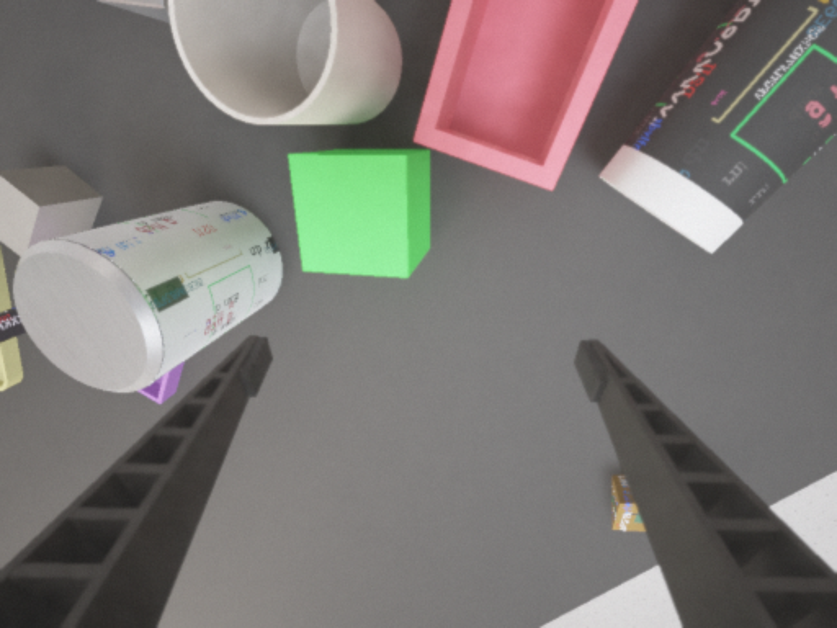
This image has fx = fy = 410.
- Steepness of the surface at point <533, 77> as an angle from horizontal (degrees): 0°
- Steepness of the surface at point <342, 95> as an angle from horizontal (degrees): 89°
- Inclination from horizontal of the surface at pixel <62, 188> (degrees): 90°
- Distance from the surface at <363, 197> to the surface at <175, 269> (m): 0.092 m
